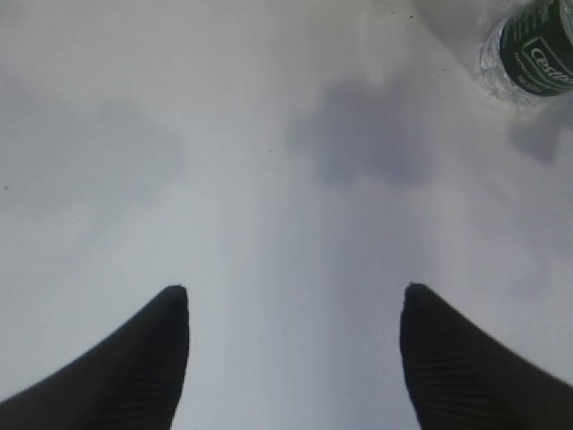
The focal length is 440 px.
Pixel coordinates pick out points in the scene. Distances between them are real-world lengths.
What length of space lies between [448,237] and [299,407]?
5.72 inches

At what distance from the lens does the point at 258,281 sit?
11.08 inches

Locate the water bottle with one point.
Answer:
[533,49]

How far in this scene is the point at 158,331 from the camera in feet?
0.312

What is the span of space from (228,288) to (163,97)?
12.8 centimetres

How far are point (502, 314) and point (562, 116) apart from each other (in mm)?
140

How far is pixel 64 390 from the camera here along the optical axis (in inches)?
2.84

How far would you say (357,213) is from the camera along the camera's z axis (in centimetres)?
28.8

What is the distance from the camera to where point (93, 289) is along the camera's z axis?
0.897 feet

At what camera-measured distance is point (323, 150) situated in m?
0.288

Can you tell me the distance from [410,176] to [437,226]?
37mm

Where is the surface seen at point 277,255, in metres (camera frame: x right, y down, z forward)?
(-0.006, 0.036, 0.283)

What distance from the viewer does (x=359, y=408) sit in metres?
0.284

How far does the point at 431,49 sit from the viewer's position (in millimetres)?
296

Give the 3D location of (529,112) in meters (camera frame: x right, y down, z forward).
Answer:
(0.164, -0.059, 0.300)
